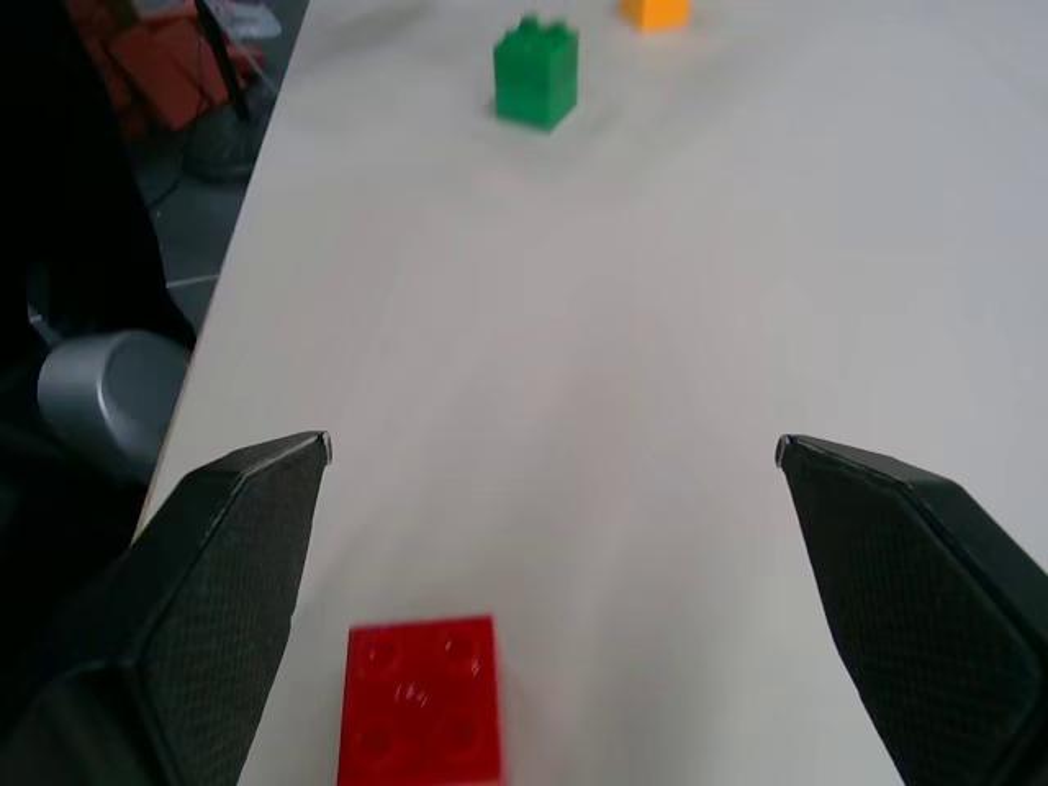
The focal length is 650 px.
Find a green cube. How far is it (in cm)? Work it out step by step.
Pixel: (536, 58)
Opposite edges: (495, 72), (577, 72)
Size in pixels = 577 − 495 = 82 px
True size ≈ 4.1 cm
Depth = focal length × true size ÷ size in pixels = 650 × 4.1 ÷ 82 = 32.5 cm
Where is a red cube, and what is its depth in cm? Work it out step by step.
Pixel: (420, 704)
Opposite edges: (344, 701), (496, 701)
Size in pixels = 496 − 344 = 152 px
True size ≈ 3.0 cm
Depth = focal length × true size ÷ size in pixels = 650 × 3.0 ÷ 152 = 12.8 cm
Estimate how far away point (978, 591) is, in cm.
6.1
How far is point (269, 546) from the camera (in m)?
0.08
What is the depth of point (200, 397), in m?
0.23
